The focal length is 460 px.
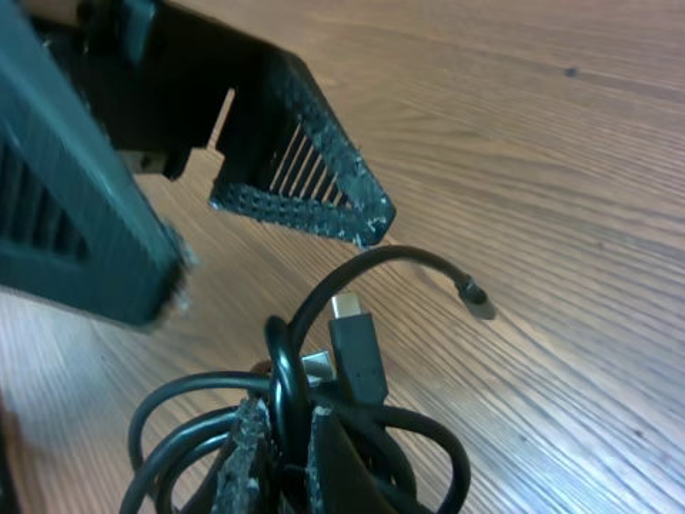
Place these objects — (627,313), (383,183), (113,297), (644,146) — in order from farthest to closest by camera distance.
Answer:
(383,183)
(644,146)
(627,313)
(113,297)

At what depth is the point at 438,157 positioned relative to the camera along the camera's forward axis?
1.320 feet

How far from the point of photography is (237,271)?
41.3 centimetres

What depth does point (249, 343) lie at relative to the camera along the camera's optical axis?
1.208 feet

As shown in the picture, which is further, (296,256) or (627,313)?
(296,256)

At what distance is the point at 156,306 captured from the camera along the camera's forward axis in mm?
68

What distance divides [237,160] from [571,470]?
0.773ft

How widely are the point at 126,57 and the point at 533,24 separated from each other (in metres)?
0.431

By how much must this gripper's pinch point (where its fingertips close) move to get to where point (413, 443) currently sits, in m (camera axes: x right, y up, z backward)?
(0.051, -0.080, -0.195)

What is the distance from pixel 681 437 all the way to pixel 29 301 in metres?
0.590

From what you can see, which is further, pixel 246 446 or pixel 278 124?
pixel 278 124

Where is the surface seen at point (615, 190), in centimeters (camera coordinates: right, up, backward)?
(18.6, 4.6, -33.3)

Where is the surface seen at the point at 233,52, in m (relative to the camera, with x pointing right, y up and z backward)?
(-0.037, 0.069, -0.153)

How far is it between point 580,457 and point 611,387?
0.043 meters

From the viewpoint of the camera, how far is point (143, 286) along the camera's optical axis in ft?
0.221

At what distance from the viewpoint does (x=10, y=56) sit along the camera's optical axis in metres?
0.064

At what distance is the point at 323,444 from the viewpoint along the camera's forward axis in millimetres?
73

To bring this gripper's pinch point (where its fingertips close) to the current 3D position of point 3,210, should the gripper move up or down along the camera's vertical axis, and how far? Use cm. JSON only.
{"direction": "up", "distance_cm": 4.2}

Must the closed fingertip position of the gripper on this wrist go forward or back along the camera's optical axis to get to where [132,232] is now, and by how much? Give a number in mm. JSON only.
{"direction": "back", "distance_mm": 29}

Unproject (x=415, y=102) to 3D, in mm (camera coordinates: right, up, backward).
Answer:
(69, 148, -449)

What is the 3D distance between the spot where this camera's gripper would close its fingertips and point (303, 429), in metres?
0.008

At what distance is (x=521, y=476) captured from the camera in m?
0.262

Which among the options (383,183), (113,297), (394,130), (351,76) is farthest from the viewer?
(351,76)

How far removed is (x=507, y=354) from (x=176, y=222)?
0.349 meters

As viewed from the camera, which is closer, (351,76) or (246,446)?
(246,446)

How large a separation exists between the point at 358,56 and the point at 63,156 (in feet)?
1.660

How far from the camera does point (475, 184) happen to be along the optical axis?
37.4 centimetres
